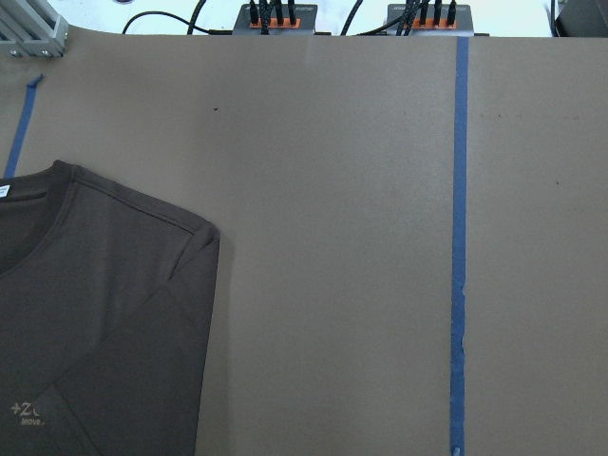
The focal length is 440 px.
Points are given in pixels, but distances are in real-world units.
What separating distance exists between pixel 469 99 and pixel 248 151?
0.197 meters

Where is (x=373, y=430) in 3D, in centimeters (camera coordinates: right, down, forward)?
(5.0, 14.8, 31.7)

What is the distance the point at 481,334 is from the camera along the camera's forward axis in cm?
32.7

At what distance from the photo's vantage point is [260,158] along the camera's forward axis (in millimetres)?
384

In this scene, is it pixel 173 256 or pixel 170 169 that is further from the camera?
pixel 170 169

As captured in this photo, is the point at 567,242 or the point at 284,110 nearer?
the point at 567,242

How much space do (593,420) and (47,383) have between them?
40.8 centimetres

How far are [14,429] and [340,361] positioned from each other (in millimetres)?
260

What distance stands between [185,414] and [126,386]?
0.053 meters

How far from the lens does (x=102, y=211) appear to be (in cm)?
38.3

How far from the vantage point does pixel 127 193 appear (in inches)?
15.18

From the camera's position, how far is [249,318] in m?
0.348

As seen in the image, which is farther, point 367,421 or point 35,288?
point 35,288

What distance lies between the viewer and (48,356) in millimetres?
355

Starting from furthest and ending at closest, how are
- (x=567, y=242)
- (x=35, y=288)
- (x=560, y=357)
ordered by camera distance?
1. (x=35, y=288)
2. (x=567, y=242)
3. (x=560, y=357)

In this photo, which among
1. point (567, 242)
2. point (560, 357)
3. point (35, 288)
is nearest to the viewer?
point (560, 357)

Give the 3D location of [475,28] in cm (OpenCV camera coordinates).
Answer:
(19.2, -22.3, 49.5)

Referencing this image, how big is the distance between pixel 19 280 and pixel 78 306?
0.061 meters

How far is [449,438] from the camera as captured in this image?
311mm

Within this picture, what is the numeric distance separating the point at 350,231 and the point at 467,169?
0.361 ft

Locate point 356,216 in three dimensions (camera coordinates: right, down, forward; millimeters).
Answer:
(42, -9, 361)

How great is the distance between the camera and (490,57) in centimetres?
38.6

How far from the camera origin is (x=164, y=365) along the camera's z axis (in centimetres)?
34.4
